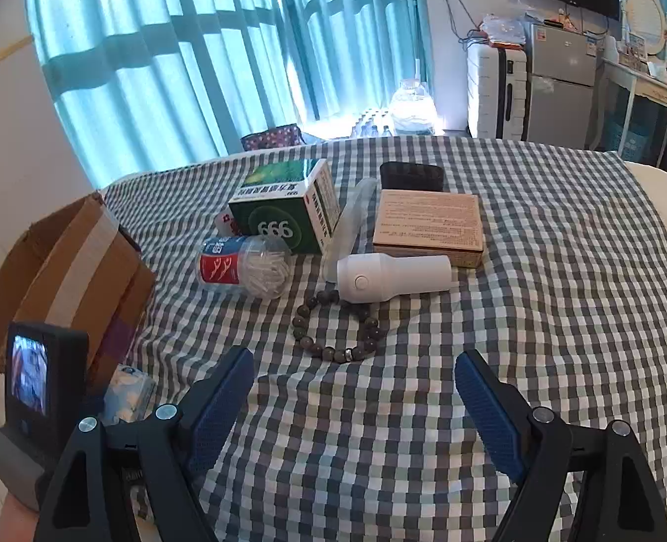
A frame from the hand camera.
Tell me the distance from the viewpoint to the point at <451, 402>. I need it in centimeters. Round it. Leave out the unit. 19
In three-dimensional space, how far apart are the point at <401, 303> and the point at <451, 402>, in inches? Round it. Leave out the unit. 4
